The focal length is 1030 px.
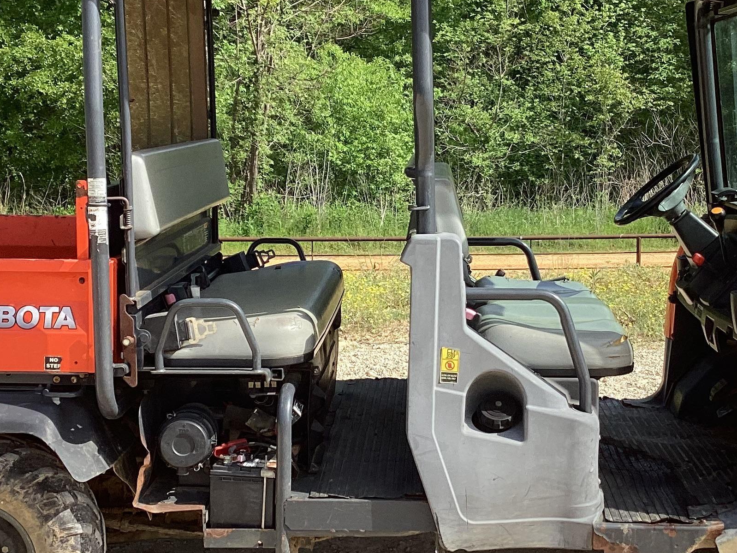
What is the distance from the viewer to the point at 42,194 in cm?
1830

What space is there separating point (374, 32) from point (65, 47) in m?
5.62

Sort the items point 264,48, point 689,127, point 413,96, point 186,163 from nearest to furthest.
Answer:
1. point 413,96
2. point 186,163
3. point 689,127
4. point 264,48

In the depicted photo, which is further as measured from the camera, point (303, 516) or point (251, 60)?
point (251, 60)

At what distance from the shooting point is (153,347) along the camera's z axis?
3.74m

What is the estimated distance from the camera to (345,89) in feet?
56.5

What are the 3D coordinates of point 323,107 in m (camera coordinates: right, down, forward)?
(-0.73, -2.74, 16.72)

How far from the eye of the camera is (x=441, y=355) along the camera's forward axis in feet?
11.6

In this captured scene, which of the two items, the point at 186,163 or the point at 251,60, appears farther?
the point at 251,60

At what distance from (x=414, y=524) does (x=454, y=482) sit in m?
0.24

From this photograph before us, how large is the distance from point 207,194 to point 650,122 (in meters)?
14.9

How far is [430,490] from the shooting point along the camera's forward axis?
3563 mm

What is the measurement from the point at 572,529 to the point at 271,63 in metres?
13.2

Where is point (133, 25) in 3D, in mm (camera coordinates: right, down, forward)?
(-891, -953, 3937)

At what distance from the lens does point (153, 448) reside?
4023mm

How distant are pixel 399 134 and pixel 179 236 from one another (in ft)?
44.3

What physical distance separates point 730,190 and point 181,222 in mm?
2465

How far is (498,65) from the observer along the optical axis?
1837 cm

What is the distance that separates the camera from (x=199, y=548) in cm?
484

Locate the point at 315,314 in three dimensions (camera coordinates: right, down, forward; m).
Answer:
(-0.20, 0.14, 3.92)

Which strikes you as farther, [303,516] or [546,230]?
[546,230]

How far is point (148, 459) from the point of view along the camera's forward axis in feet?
12.8

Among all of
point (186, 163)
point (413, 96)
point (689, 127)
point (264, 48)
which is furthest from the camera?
point (264, 48)
